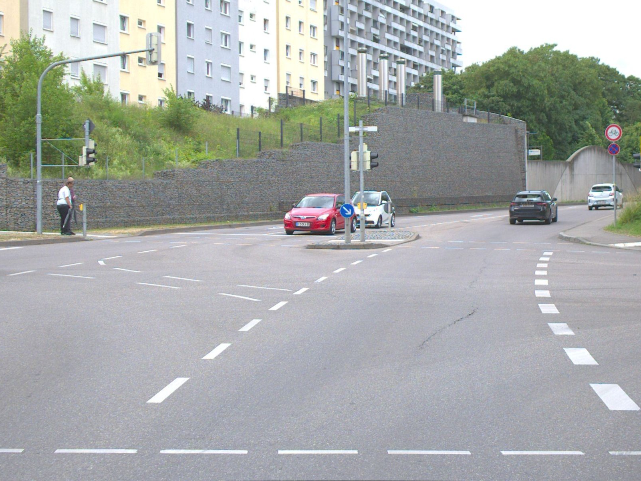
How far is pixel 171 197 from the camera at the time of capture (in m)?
54.9

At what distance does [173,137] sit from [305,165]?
810 centimetres

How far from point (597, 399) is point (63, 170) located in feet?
139

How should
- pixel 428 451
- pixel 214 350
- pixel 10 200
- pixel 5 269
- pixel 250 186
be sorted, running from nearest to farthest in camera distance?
pixel 428 451 → pixel 214 350 → pixel 5 269 → pixel 10 200 → pixel 250 186

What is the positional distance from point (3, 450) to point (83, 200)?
3607cm

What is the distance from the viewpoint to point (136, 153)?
57353 millimetres

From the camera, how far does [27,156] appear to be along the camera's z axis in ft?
166

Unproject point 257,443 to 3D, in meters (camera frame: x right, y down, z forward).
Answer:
(-0.42, 1.34, 9.15)

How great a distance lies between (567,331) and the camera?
17.2m

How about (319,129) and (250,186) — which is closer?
(250,186)

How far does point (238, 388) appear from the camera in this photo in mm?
11893

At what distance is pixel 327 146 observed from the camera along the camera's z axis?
70131 mm

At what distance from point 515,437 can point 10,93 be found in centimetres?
4708

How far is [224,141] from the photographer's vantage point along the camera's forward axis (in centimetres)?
6513

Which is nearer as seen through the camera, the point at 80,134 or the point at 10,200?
the point at 10,200

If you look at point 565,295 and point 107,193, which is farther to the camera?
point 107,193

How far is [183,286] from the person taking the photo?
24.2m

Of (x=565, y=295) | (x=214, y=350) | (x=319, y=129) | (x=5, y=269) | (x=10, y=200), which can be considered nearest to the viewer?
(x=214, y=350)

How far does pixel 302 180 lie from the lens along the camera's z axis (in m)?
66.8

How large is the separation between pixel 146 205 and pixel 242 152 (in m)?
12.4

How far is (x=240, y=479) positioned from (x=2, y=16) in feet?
237

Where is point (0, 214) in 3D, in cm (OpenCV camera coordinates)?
(-1086, -89, 4672)

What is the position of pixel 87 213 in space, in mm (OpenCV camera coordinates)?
(-7660, -871, 45293)
